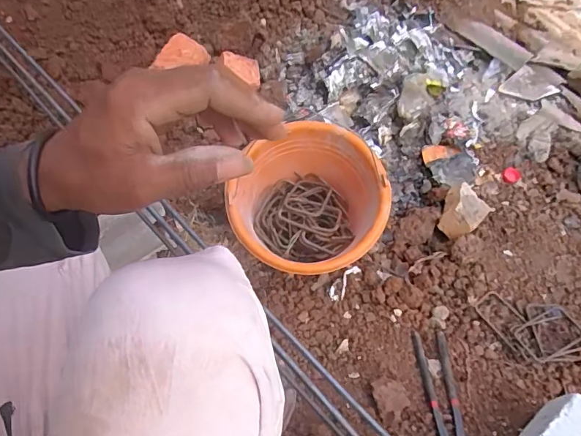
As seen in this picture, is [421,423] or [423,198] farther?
[423,198]

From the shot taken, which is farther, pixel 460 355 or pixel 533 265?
pixel 533 265

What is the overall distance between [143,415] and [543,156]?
954 millimetres

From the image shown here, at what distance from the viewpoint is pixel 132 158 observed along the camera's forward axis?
225 mm

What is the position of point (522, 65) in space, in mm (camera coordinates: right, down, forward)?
(500, -330, 1006)

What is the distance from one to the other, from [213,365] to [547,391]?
25.48 inches

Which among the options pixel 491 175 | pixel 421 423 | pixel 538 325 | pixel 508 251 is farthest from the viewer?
pixel 491 175

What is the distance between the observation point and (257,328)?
0.270 metres

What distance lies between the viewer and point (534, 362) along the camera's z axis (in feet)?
2.299

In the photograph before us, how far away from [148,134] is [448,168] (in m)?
0.769

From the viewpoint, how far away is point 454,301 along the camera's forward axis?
0.754 meters

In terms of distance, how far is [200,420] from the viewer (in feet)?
0.751

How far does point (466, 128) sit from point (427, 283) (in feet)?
1.177

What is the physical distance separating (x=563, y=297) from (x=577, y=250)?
0.099 metres

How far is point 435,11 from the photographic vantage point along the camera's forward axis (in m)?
1.023

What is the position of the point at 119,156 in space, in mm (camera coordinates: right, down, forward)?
(-90, -32, 222)

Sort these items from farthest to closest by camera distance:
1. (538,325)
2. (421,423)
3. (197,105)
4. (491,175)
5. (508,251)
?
(491,175)
(508,251)
(538,325)
(421,423)
(197,105)

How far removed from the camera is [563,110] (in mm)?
981

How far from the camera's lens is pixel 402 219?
2.752 ft

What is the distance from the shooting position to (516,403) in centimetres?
66.8

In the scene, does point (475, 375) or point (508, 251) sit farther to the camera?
point (508, 251)

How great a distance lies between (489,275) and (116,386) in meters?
0.717

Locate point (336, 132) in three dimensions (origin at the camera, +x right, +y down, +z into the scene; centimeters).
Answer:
(7.2, -13.6, 70.9)
